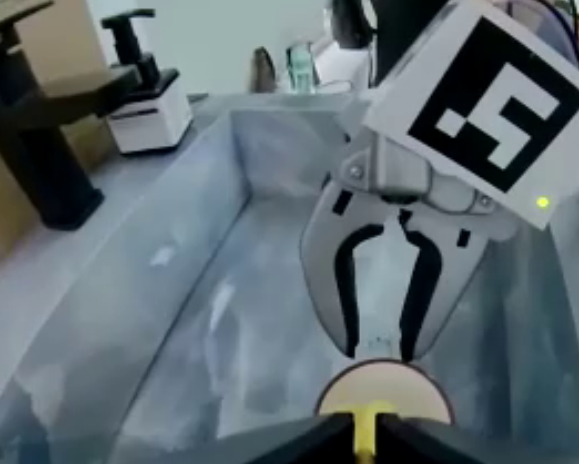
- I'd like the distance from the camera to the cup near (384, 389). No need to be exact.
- roughly 0.17 m
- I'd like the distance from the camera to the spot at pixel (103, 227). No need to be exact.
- roughly 0.28 m
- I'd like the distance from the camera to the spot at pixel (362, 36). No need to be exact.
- roughly 2.01 m
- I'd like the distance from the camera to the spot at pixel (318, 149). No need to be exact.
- roughly 0.41 m
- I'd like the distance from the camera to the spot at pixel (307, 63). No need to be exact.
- roughly 1.37 m
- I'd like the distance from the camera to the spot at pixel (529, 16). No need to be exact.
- roughly 0.14 m
